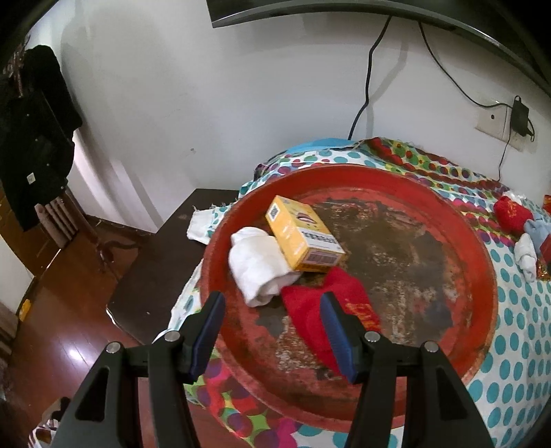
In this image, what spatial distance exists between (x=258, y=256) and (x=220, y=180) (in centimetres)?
51.5

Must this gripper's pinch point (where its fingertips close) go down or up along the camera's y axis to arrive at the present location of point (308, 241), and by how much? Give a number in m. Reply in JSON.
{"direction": "up", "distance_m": 0.032}

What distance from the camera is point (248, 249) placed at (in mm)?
191

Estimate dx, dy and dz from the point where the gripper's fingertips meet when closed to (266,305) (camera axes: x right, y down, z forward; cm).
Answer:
(-0.6, 3.2, 7.1)

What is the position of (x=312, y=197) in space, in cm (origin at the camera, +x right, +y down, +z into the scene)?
(6.1, -5.9, 30.8)

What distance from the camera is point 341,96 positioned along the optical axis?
338 mm

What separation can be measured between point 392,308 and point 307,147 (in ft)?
1.06

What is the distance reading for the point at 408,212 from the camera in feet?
0.85

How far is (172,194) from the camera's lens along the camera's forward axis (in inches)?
30.98

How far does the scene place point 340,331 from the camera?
0.268 ft

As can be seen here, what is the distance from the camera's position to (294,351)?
16.5 cm

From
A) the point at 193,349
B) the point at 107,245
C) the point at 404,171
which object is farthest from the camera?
the point at 107,245

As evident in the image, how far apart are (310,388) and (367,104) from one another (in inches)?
18.07

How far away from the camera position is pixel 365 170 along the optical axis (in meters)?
0.29

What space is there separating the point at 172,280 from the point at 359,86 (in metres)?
0.57

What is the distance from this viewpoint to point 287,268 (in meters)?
0.19

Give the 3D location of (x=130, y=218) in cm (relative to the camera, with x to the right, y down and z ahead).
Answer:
(-92.4, -12.7, 115.0)

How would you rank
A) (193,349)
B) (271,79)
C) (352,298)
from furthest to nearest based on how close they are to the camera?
(271,79) > (352,298) > (193,349)

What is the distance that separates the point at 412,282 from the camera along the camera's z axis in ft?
0.62

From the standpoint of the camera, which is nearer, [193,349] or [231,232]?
[193,349]

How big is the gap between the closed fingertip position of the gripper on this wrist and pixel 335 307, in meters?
0.05

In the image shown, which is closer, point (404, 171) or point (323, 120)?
point (404, 171)

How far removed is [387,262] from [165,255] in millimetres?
482

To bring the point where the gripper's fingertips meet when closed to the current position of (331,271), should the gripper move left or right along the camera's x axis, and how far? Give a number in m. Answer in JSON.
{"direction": "right", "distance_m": 0.056}

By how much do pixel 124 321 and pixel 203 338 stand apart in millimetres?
439

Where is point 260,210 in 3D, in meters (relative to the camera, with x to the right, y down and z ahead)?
(-0.015, -0.037, 0.285)

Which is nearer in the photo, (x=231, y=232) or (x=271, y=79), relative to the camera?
(x=231, y=232)
